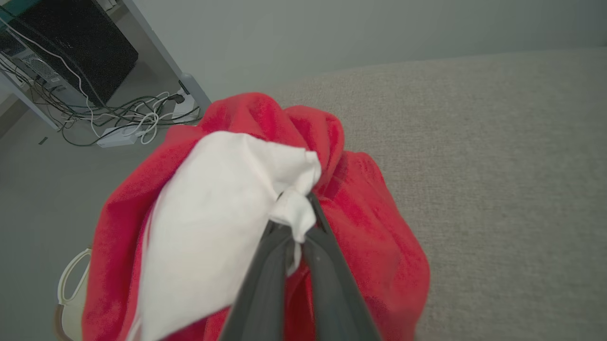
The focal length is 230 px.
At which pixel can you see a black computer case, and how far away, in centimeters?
(71, 43), 97.1 centimeters

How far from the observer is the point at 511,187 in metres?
0.141

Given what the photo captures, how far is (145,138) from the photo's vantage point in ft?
3.167

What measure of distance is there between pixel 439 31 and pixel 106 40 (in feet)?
4.946

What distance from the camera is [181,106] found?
1.001 meters

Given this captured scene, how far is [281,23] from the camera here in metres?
0.488

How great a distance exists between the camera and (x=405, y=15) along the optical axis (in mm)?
432

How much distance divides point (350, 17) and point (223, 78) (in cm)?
36.2

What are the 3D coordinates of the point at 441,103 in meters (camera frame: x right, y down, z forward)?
(0.118, -0.068, 0.197)

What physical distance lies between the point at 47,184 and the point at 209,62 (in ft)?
3.379

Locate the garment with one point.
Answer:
(365, 222)

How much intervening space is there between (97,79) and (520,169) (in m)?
1.573

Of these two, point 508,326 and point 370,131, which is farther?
point 370,131

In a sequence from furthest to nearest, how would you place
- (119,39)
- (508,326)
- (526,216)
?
1. (119,39)
2. (526,216)
3. (508,326)

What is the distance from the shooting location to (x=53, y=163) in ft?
3.441

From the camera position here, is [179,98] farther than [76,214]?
Yes

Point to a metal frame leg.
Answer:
(156,43)

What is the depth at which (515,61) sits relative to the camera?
8.15 inches

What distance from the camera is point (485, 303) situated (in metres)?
0.114

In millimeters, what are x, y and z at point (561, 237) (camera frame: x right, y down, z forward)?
(140, 31, 119)
